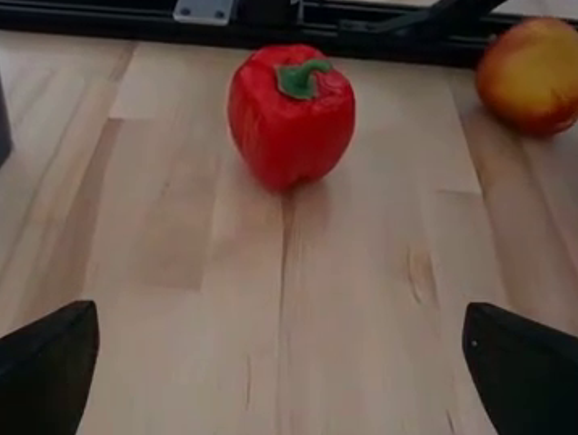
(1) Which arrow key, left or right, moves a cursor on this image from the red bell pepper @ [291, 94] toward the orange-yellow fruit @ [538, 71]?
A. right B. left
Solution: A
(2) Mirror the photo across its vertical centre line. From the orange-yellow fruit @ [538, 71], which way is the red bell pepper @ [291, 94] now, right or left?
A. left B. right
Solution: B
